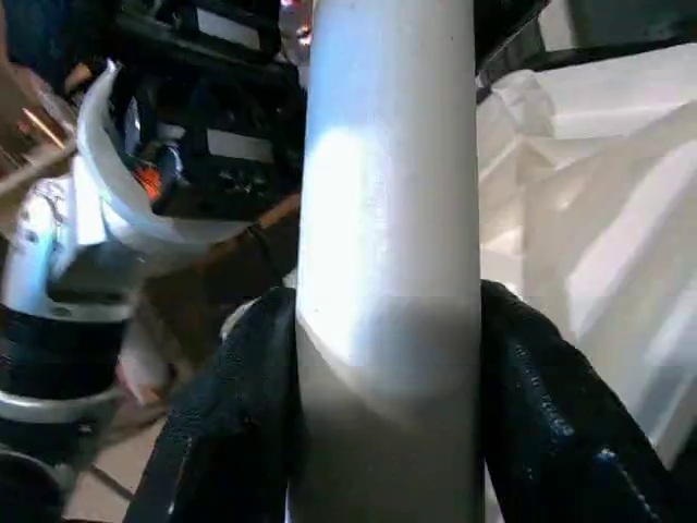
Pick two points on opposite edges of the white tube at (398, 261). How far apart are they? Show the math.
Real span ≈ 3.6 cm
Edges: (300, 261), (477, 261)
Span in pixels = 477 − 300 = 177 px
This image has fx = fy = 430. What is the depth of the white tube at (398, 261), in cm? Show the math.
Depth = focal length × real span ÷ span in pixels = 430 × 3.6 ÷ 177 = 8.7 cm
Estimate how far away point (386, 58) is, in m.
0.086
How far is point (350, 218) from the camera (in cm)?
8.3
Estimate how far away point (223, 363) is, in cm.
7.4
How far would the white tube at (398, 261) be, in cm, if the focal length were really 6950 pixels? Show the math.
Depth = focal length × real span ÷ span in pixels = 6950 × 3.6 ÷ 177 = 141.4 cm
